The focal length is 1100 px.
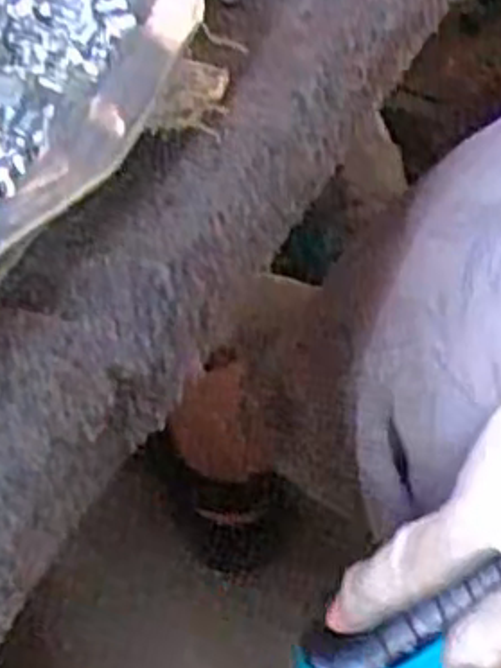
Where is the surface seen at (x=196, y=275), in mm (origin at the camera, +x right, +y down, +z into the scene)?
(-13, -14, 272)

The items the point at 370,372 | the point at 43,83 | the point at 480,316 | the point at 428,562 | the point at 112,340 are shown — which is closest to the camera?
the point at 112,340

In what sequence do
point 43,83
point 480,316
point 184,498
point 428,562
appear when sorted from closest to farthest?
point 43,83
point 428,562
point 480,316
point 184,498

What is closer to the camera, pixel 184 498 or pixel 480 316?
pixel 480 316

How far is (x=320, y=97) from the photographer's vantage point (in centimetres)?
31.2

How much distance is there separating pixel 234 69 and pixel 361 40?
4.9 cm

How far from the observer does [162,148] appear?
0.29 metres

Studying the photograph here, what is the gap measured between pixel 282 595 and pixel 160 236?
2.035 feet

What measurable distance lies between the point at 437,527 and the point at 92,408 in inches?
5.91

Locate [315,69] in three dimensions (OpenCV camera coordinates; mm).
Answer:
(19, -76, 313)

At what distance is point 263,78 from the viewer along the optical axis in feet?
1.00

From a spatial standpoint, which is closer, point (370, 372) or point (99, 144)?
point (99, 144)

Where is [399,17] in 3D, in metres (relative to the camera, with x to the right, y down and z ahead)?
(0.047, -0.101, 0.346)

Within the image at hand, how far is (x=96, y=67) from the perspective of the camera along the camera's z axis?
28.7cm

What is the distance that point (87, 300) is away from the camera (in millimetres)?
257

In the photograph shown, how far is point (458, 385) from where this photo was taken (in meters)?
0.49

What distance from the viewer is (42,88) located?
0.28m

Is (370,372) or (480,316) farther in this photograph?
(370,372)

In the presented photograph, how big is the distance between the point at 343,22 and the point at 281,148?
52 mm

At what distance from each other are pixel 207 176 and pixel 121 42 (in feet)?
0.15

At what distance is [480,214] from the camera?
0.46 meters

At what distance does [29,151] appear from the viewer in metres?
0.27

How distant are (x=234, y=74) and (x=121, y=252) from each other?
70mm
